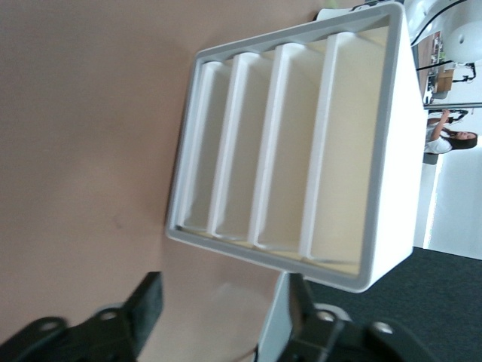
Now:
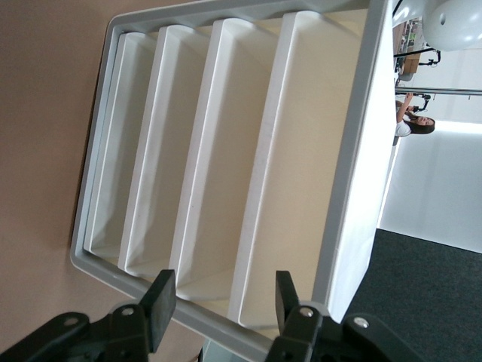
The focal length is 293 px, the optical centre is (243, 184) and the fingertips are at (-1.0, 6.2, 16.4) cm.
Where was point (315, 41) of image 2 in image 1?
[352, 56]
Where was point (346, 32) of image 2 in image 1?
[376, 45]
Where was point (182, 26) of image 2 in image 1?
[251, 52]
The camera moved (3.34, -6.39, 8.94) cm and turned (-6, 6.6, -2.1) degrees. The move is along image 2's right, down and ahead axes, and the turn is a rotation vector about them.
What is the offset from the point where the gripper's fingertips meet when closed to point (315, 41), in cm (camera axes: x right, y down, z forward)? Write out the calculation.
In image 1: (352, 56)
Lens distortion: small, but the parallax is too slight for a reliable depth
Depth: about 23.2 cm
Right of the camera = (x - centre x) * depth / focal length = (315 - 243) * 23.2 / 293 = 5.7 cm
Down from the camera = (y - centre y) * depth / focal length = (41 - 184) * 23.2 / 293 = -11.3 cm
From the fingertips = (right, down, depth) - fingertips = (5.7, -11.3, 23.2) - (-1.0, 6.2, 16.4) = (6.7, -17.5, 6.8) cm
Between the fingers? no
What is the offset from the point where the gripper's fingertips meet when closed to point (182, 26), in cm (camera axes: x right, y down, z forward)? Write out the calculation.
In image 1: (251, 52)
Lens distortion: small
Corrected for the turn = (251, 52) rotated by (6, -6.6, 2.1) degrees = (222, 12)
Shift in x = 222 - 182 = 40 px
Pixels from centre = 222 - 243 = -21 px
Depth = (focal length * move right - pixels from centre * move ahead) / shift = (293 * 3.34 - (-21) * 8.94) / 40 = (978.62 - (-187.74)) / 40 = 1166.36 / 40 = 29.2 cm
Right of the camera: about -6.1 cm
Down from the camera: about -15.9 cm
From the fingertips = (right, down, depth) - fingertips = (-6.1, -15.9, 29.2) - (-1.0, 6.2, 16.4) = (-5.1, -22.1, 12.8) cm
Between the fingers? no
